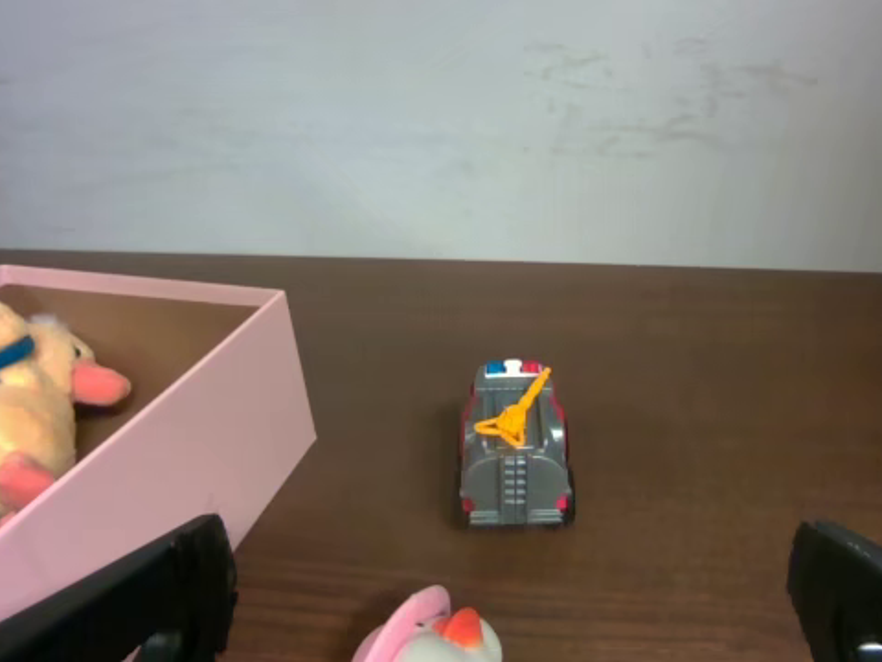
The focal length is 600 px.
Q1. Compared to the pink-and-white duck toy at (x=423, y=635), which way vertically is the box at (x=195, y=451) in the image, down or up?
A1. up

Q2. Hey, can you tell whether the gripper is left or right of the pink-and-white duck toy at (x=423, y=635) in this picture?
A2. right

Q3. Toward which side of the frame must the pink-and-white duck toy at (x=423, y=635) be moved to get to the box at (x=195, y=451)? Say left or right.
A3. left

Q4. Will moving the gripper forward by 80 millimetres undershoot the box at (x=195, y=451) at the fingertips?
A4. yep

